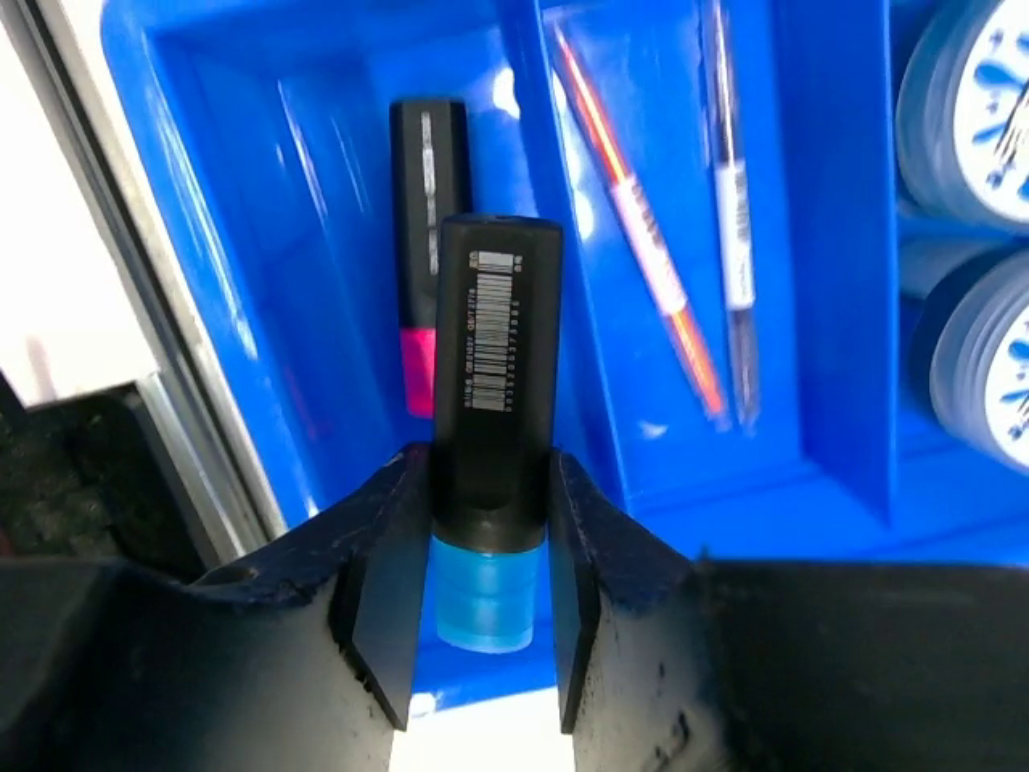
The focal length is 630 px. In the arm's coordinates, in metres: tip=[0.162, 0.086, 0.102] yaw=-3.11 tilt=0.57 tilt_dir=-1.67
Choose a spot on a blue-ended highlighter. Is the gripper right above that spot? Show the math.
Blue-ended highlighter: at (499, 312)
Spot straight below the gripper: (488, 462)
Offset right in the picture ≈ 0.001 m
Offset up in the picture ≈ 0.039 m
Picture right, in the arm's axes = (cos(yaw), sin(yaw)) = (cos(-3.11), sin(-3.11)) = (-1.000, -0.032)
Picture up, in the arm's axes = (-sin(yaw), cos(yaw)) = (0.032, -1.000)
Move = offset right × picture right + offset up × picture up = 0.001 × (-1.000, -0.032) + 0.039 × (0.032, -1.000) = (0.000, -0.039) m
Target = tip + move = (0.162, 0.086) + (0.000, -0.039) = (0.162, 0.047) m
Distance to move = √(0.000² + (-0.039)²) = 0.039 m
Lined up (within 0.02 m)? 0.039 ≥ 0.02, so no
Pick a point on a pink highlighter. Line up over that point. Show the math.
Pink highlighter: at (426, 127)
Spot straight below the gripper: (488, 462)
Offset right in the picture ≈ -0.016 m
Offset up in the picture ≈ 0.080 m
Picture right, in the arm's axes = (cos(yaw), sin(yaw)) = (cos(-3.11), sin(-3.11)) = (-1.000, -0.032)
Picture up, in the arm's axes = (-sin(yaw), cos(yaw)) = (0.032, -1.000)
Move = offset right × picture right + offset up × picture up = -0.016 × (-1.000, -0.032) + 0.080 × (0.032, -1.000) = (0.019, -0.079) m
Target = tip + move = (0.162, 0.086) + (0.019, -0.079) = (0.181, 0.007) m
Distance to move = √(0.019² + (-0.079)²) = 0.081 m
Lined up before the move (within 0.02 m)? 0.081 ≥ 0.02, so no
